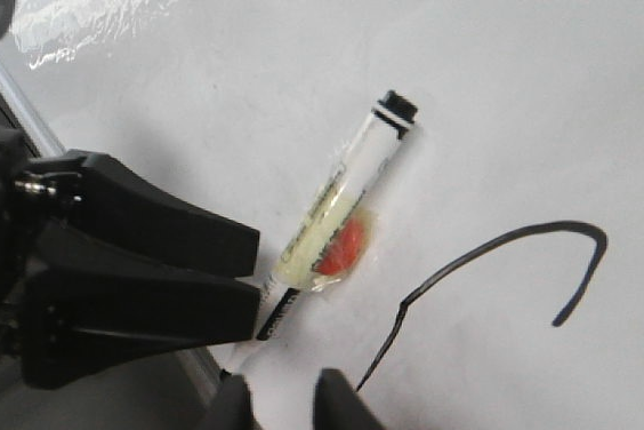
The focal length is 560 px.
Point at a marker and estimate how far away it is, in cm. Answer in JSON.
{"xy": [328, 243], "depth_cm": 21.9}
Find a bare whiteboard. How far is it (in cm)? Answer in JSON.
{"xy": [231, 102], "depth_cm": 28.5}
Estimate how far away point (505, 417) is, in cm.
18.7
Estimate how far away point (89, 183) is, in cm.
18.6
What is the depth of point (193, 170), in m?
0.301
